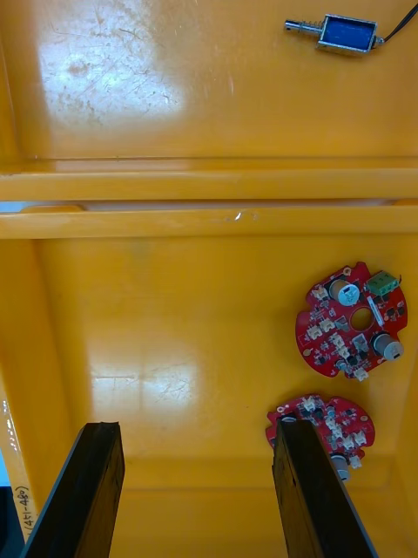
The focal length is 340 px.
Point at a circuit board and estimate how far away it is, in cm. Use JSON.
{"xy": [326, 337], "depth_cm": 26.3}
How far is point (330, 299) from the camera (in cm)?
25.5
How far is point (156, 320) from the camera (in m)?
0.276
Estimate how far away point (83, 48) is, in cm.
21.5
